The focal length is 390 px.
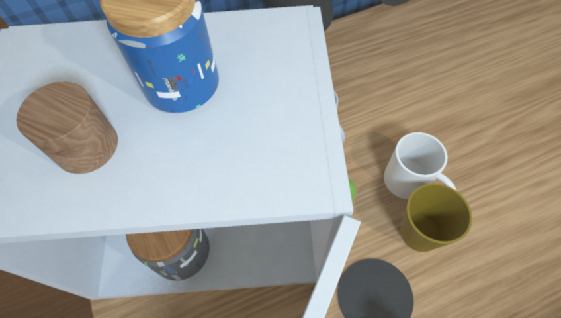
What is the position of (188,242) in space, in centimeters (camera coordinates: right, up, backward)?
(-11.3, -10.3, -48.4)

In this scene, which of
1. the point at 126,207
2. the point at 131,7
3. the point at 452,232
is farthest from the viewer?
the point at 452,232

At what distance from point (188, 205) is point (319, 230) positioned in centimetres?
18.3

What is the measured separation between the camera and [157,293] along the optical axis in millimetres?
553

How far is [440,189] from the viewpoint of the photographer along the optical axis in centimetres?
54.1

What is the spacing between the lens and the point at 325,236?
39.7 centimetres

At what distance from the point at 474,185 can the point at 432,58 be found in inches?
10.42

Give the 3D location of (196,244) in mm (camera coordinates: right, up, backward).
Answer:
(-107, -108, -501)

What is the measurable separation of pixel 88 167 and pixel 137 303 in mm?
309

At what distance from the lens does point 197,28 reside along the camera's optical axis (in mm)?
292

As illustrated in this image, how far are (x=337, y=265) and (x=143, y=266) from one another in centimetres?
37.6

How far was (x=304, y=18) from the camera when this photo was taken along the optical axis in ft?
1.340

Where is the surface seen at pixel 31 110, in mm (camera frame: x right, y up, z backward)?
(-187, 36, -295)

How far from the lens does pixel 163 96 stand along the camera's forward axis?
0.329 meters

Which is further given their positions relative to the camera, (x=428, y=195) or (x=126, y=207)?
(x=428, y=195)

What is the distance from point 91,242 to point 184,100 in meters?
0.320

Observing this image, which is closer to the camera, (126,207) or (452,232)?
(126,207)

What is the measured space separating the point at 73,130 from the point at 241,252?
34.1 cm

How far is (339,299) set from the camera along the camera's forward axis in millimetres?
550

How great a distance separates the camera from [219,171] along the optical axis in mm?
328

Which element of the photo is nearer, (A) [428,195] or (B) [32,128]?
(B) [32,128]

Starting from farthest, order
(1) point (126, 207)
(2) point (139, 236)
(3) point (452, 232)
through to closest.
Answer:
(3) point (452, 232), (2) point (139, 236), (1) point (126, 207)

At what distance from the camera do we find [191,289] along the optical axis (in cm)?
55.2
